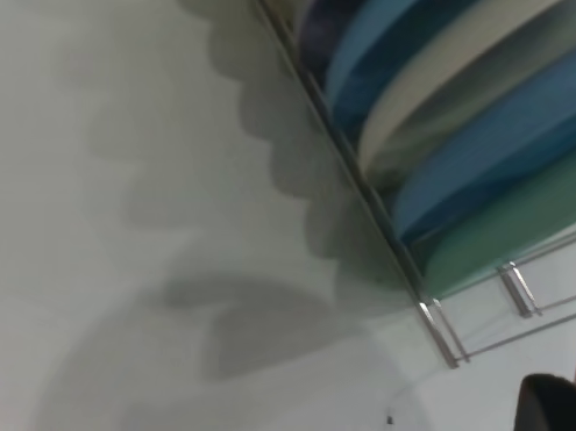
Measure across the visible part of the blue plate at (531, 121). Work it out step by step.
Physical size ≈ 3.3 cm
Opposite edges: (513, 90), (554, 160)
Size in the image = sqrt((554 - 513)^2 + (160 - 90)^2) = 81 px
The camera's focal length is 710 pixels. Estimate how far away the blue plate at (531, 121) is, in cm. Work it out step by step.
Distance from the camera = focal length * physical size / size in the image = 710 * 3.3 / 81 = 28.9 cm
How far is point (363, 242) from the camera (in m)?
0.40
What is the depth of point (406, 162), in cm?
35.7
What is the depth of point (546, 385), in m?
0.12
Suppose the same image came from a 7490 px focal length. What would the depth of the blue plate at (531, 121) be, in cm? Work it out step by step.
Distance from the camera = focal length * physical size / size in the image = 7490 * 3.3 / 81 = 305.1 cm
